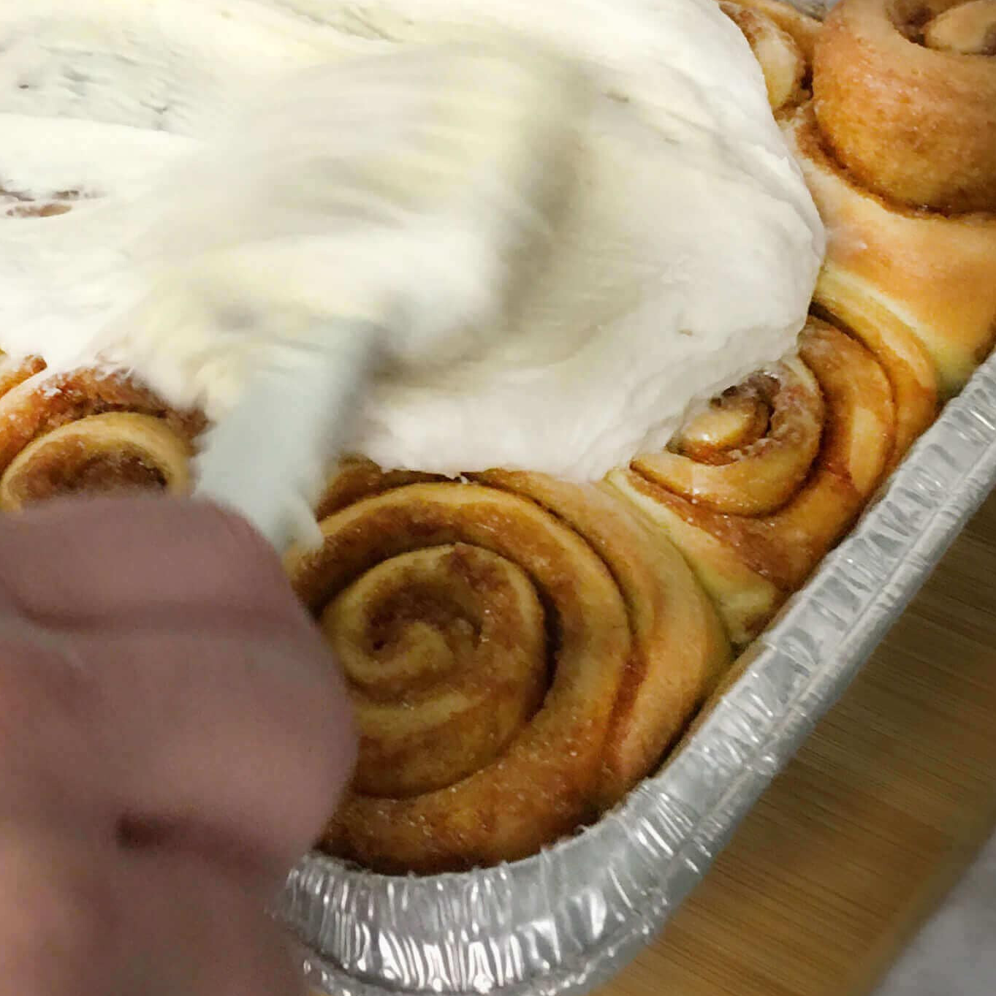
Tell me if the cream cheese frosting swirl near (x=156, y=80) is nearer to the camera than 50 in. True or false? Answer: True
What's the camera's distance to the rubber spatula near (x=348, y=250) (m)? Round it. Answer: About 0.42 m from the camera.
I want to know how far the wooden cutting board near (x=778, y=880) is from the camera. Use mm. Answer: It's about 402 mm away.
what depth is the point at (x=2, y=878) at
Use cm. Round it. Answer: Close to 29 cm.
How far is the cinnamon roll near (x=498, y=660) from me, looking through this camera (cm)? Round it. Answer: The cinnamon roll near (x=498, y=660) sits about 41 cm away.
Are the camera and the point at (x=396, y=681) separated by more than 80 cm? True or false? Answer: False
